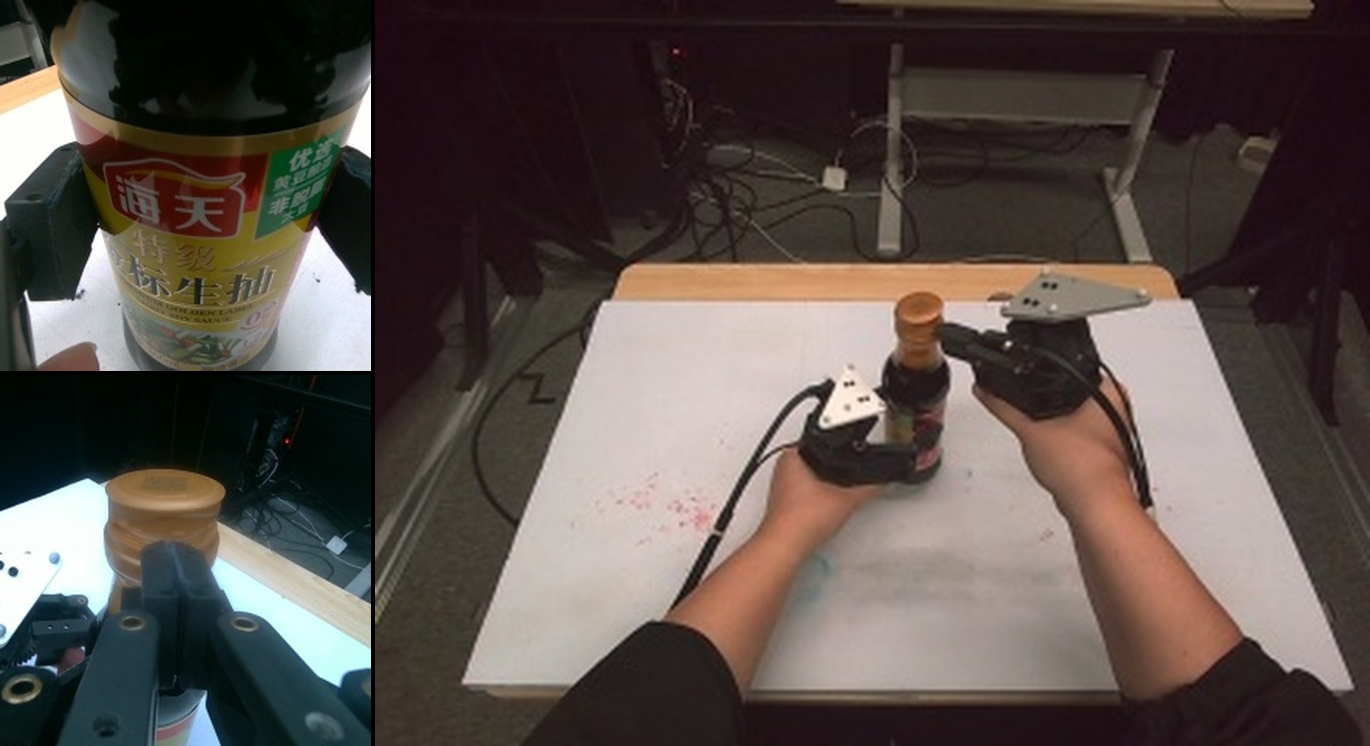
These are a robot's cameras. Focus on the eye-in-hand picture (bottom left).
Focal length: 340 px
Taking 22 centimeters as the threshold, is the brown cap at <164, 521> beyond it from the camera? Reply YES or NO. NO.
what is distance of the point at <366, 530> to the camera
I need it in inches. Around 65.4 inches.
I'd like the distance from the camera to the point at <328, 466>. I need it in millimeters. Around 1741 millimeters.
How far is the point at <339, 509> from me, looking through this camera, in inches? Around 68.6 inches.
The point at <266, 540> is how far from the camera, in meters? Around 1.744 meters.
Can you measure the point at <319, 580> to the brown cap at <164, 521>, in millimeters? Around 442 millimeters.
